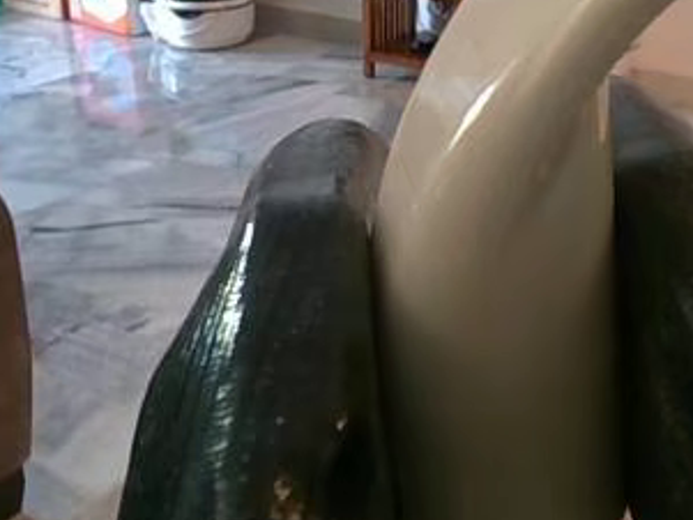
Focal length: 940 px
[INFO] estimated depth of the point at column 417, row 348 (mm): 69
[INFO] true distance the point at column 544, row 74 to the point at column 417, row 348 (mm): 22
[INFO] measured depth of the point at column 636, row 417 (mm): 67
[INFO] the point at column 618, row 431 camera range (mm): 72
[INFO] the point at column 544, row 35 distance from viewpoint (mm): 60
